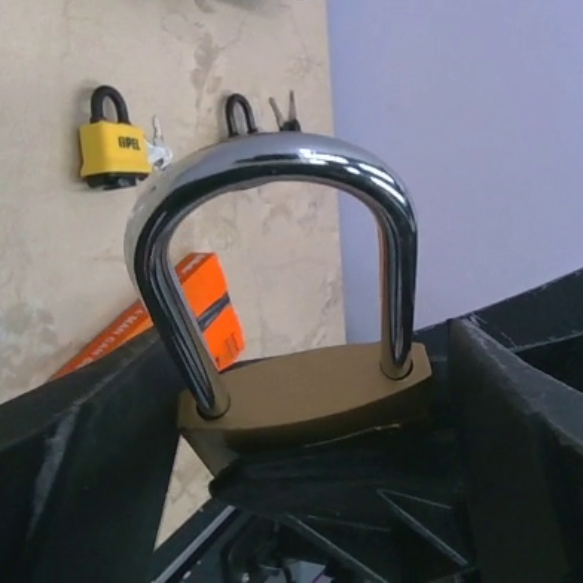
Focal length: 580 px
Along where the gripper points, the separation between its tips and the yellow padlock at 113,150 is 209mm.
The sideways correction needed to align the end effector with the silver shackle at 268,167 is 3mm to the left.
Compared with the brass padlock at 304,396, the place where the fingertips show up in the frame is higher.
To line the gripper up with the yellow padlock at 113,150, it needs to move 144mm to the left.
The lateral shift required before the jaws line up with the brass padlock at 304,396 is 2mm to the left.
